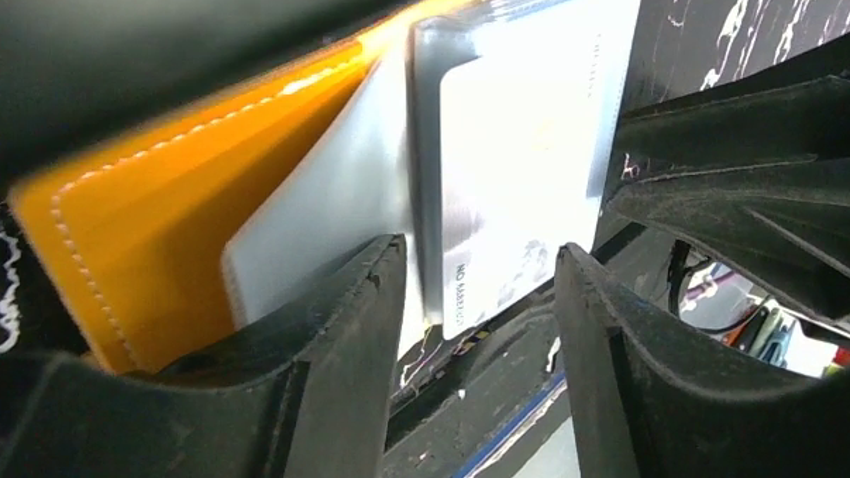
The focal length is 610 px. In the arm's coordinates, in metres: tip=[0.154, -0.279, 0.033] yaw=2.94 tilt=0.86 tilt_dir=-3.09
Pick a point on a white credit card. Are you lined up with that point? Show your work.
White credit card: pixel (520, 59)
Going straight down, the gripper lands at: (458, 239)
Gap right in the image ≈ 0.019 m
Gap up in the image ≈ 0.044 m
Image right, in the arm's axes = (cos(yaw), sin(yaw)) = (cos(2.94), sin(2.94)) = (-0.980, 0.200)
Image up, in the arm's axes = (-sin(yaw), cos(yaw)) = (-0.200, -0.980)
Move = gap right × image right + gap up × image up = 0.019 × (-0.980, 0.200) + 0.044 × (-0.200, -0.980) = (-0.027, -0.039) m
Goal = tip + move = (0.154, -0.279) + (-0.027, -0.039) = (0.127, -0.318) m
Distance to move = √((-0.027)² + (-0.039)²) = 0.047 m
Lined up (within 0.02 m)? 0.047 ≥ 0.02, so no
